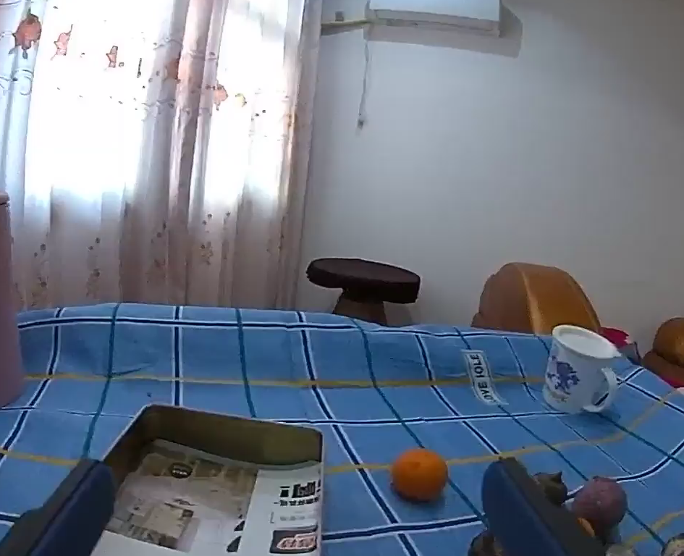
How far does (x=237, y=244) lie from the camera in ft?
7.189

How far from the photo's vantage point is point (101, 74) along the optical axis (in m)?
1.088

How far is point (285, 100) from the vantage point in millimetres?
2292

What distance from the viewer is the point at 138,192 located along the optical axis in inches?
54.20

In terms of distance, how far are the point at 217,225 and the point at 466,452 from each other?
1.671 meters

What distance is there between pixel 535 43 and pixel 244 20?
1748 mm

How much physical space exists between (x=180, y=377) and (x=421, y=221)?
2351 millimetres

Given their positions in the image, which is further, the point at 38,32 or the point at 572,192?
the point at 572,192

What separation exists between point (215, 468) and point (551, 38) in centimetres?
294.5

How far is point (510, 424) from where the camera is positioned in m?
0.472

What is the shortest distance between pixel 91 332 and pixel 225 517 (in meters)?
0.307

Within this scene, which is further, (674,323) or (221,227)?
(674,323)

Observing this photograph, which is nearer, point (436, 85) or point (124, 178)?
point (124, 178)

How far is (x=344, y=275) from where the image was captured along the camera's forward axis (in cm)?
223.1

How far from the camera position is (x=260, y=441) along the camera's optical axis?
332 millimetres

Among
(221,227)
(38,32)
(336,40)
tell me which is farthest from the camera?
(336,40)

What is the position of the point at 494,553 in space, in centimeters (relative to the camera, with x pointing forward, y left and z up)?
(24.0, -10.7, -17.7)

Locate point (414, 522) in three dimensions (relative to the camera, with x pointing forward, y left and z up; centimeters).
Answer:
(29.3, -5.9, -18.1)

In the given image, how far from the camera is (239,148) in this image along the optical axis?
6.553ft

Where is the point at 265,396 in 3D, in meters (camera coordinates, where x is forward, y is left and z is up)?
(0.458, 0.082, -0.127)

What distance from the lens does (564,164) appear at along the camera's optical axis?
7.829ft

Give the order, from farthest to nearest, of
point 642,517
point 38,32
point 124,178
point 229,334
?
point 124,178
point 38,32
point 229,334
point 642,517

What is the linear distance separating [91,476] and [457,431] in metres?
0.422
